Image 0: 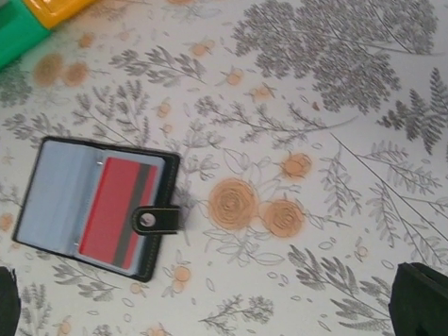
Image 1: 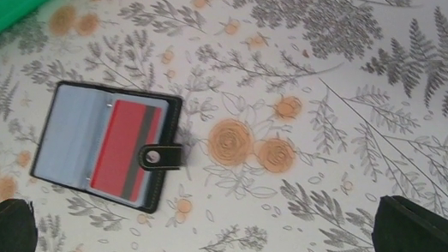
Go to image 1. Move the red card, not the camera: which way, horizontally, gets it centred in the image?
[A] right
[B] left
A
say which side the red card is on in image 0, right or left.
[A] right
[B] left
B
